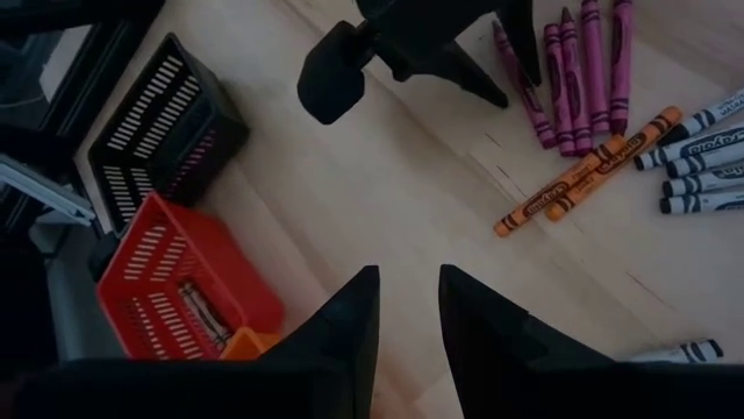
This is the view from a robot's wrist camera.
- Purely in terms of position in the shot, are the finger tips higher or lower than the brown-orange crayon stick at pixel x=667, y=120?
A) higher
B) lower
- B)
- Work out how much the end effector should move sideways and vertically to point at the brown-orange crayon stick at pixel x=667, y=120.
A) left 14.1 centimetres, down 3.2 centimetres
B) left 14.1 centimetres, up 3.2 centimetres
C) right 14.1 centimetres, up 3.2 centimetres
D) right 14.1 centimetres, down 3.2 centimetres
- C)
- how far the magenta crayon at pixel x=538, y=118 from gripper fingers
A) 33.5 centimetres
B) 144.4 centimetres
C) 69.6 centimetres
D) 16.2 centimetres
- D)
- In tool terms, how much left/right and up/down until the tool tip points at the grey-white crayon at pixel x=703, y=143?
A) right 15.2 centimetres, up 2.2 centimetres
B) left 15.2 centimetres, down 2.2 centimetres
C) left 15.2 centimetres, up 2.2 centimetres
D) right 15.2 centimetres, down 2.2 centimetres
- A)
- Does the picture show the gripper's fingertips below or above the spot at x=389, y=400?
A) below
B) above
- B)
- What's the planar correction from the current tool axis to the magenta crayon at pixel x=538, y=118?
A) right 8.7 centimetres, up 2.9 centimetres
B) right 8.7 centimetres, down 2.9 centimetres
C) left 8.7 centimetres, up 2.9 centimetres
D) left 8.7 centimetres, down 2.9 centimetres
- A)
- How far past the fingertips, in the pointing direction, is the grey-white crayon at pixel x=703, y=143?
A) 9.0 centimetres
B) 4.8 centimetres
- A)
